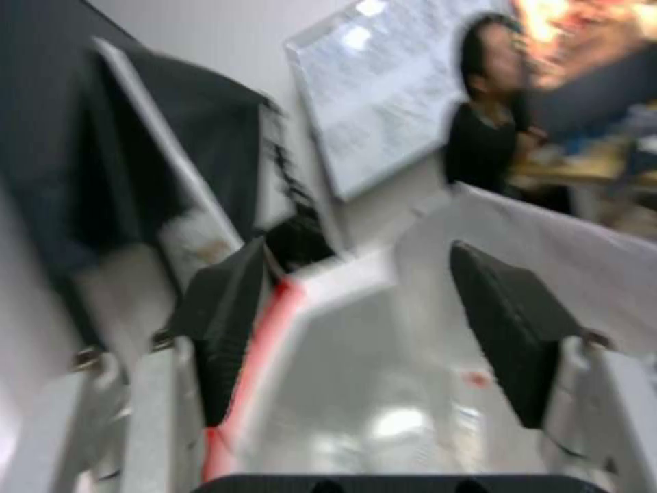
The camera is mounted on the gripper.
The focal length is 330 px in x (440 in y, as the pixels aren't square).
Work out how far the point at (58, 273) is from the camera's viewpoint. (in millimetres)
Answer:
About 683mm.
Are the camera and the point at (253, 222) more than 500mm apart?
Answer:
Yes.
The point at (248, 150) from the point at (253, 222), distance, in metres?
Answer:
About 0.194m.
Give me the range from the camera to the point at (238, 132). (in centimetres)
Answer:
About 117.3cm.
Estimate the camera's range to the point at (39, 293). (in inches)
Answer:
About 28.5in.
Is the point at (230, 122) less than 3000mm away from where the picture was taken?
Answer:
Yes.
